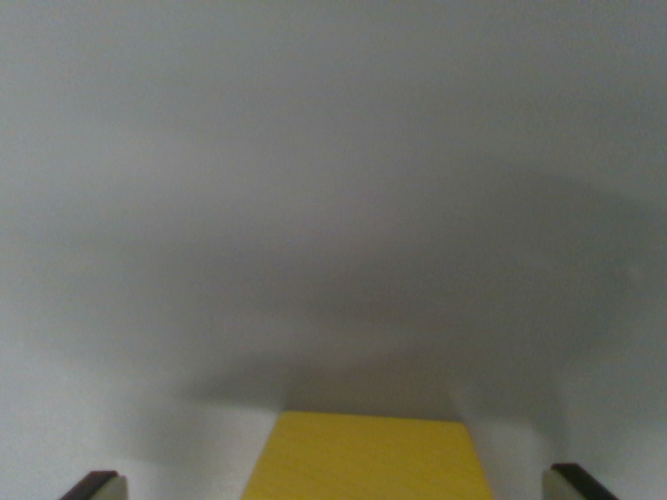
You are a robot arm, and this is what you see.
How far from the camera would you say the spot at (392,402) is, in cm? 14.8 centimeters from the camera.
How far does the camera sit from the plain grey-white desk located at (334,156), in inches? The depth is 5.6 inches.
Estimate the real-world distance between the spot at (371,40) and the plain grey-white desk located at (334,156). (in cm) 2.6 centimeters
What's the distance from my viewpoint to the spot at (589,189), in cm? Its depth is about 14.0 centimeters.
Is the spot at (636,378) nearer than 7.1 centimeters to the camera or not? no
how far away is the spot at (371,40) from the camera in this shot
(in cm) I'd say 13.9 centimeters.
